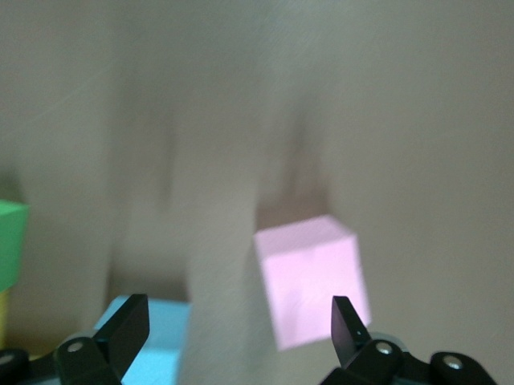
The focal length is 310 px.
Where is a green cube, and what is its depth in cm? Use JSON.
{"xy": [11, 243], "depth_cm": 22.0}
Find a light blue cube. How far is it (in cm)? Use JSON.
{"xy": [153, 346], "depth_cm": 19.4}
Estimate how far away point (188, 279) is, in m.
0.247
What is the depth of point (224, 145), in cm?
23.5
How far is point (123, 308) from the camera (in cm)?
13.2
